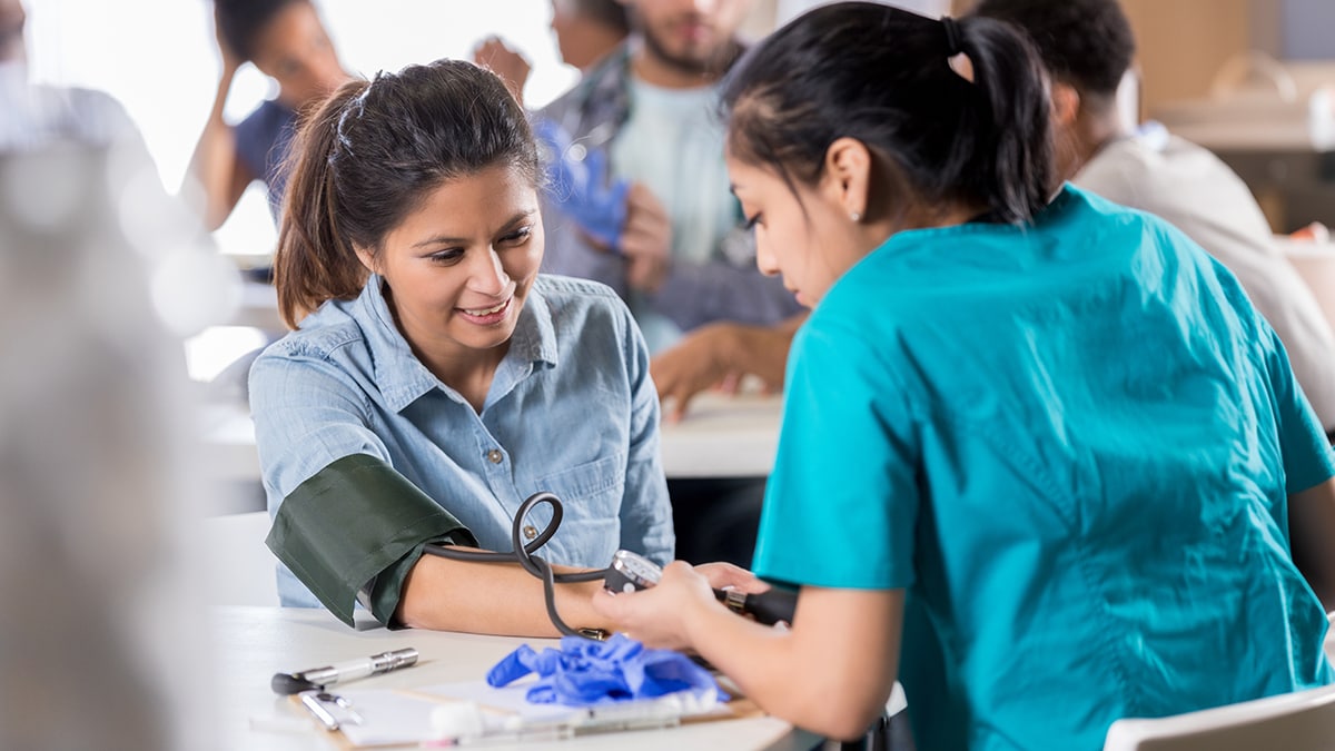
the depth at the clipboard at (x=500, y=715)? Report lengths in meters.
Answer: approx. 1.42 meters
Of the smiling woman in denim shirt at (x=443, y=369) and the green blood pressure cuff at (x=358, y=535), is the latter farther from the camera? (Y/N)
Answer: N
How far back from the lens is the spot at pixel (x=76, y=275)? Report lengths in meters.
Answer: approx. 0.74 meters
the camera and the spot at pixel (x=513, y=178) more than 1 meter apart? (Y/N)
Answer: Y
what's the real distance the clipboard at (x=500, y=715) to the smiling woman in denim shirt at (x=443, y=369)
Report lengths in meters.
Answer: approx. 0.54 meters
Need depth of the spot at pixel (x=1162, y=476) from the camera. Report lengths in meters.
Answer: approx. 1.43 meters
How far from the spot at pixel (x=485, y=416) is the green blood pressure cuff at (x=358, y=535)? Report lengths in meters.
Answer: approx. 0.29 meters
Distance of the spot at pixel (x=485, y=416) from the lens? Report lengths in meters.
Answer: approx. 1.90 meters
